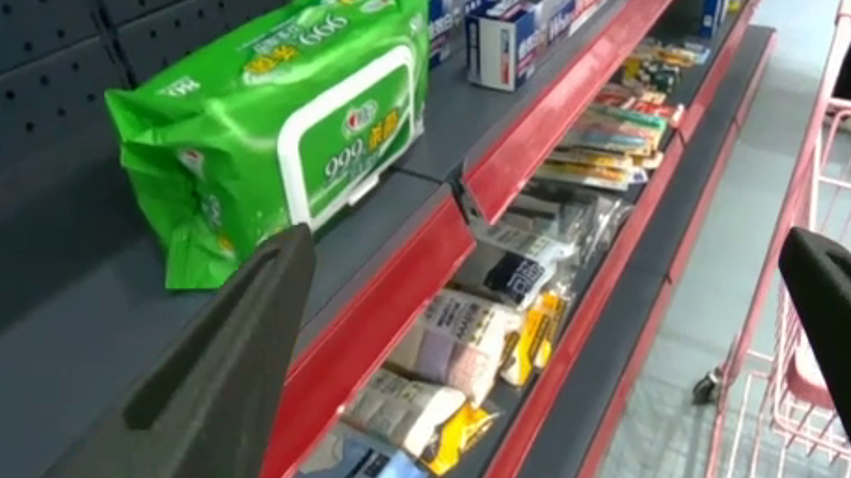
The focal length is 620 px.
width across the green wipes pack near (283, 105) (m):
0.113
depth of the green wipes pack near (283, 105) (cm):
29.8
